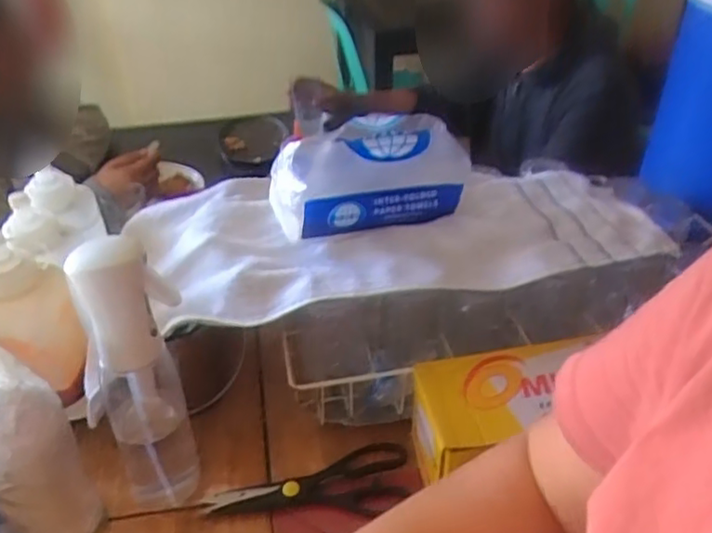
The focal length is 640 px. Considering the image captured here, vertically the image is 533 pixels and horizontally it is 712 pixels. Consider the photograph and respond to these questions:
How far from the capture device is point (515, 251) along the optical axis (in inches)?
26.62

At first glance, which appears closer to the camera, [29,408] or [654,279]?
[29,408]

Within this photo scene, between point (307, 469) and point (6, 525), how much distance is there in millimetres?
271

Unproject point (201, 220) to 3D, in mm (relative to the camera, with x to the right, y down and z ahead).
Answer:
(-175, -52, 727)

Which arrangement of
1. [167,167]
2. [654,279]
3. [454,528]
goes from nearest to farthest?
[454,528] → [654,279] → [167,167]

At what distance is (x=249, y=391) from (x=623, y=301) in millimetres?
429

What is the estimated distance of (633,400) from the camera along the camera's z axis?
302mm

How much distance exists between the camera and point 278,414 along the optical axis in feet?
2.38

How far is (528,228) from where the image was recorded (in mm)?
710

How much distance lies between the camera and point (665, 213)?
2.430 ft

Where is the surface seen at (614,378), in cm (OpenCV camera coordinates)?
(12.7, 5.5, 31.6)

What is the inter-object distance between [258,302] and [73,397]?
233 millimetres

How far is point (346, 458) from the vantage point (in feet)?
2.16

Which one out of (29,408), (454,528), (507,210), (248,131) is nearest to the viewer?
(454,528)

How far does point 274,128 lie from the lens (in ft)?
4.98

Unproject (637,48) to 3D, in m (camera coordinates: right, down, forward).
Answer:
(0.553, -0.428, 1.262)

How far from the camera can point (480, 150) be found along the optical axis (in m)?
1.60

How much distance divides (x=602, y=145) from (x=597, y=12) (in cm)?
32.7

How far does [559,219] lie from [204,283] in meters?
0.39

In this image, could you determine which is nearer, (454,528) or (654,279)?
(454,528)

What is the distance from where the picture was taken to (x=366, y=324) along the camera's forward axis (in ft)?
2.09

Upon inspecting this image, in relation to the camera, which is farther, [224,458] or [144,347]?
[224,458]

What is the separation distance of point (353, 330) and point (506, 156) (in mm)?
1073
